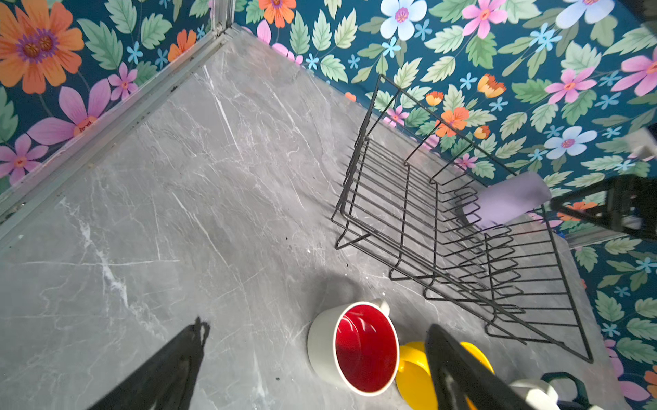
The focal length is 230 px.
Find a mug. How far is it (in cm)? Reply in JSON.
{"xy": [352, 335], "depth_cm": 32.3}
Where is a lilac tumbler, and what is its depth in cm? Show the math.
Location: (510, 198)
Endpoints: (497, 183), (514, 217)
Span in the image = √((514 - 497)² + (217 - 183)²) = 38 px
Physical span ≈ 7.5 cm
Depth = focal length × physical span / span in the image = 230 × 7.5 / 38 = 45.4 cm
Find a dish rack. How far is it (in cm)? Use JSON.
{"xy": [411, 219], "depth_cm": 48.0}
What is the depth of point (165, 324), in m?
0.253
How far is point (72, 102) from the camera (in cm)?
31.5
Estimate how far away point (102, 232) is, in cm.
26.5
